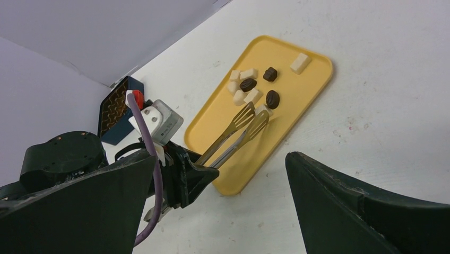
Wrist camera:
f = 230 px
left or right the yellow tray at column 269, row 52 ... Right
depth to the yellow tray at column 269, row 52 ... 48.8 cm
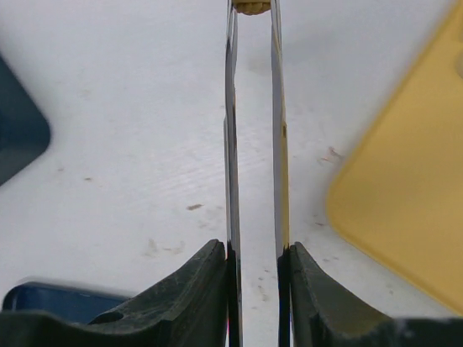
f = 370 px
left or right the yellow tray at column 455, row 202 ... Right
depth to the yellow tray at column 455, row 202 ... 29.6 cm
